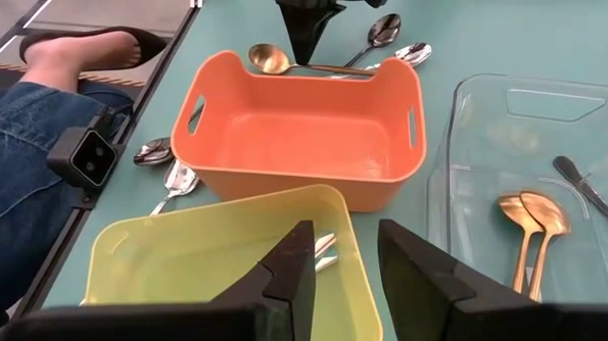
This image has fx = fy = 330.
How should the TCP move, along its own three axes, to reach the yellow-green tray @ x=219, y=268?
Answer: Left 8.9 centimetres, down 11.5 centimetres, forward 14.7 centimetres.
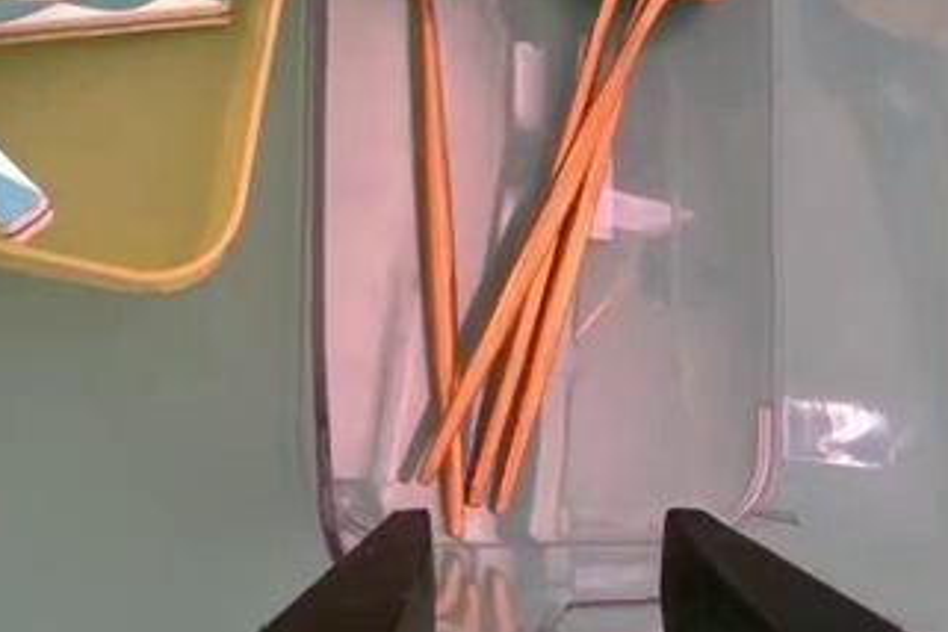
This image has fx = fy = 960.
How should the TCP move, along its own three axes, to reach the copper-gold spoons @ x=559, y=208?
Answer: Right 2.1 centimetres, up 1.2 centimetres, forward 18.2 centimetres.
